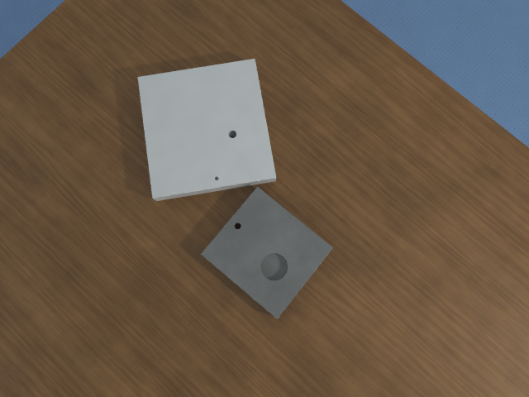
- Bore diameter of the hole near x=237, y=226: 0.8 centimeters
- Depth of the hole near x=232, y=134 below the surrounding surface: 1.9 centimeters
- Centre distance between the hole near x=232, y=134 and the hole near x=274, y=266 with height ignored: 17.1 centimeters
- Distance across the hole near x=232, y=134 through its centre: 1.0 centimeters
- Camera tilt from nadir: 10°
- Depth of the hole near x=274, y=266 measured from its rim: 0.5 centimeters
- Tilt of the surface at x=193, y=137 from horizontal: 0°
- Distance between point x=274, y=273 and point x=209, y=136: 18.6 centimeters
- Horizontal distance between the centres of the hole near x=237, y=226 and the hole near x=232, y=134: 11.5 centimeters
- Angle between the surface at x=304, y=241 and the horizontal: 0°
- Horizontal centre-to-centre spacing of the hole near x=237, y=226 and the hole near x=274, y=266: 6.6 centimeters
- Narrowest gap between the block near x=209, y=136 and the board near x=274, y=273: 0.6 centimeters
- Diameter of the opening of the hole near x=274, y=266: 3.2 centimeters
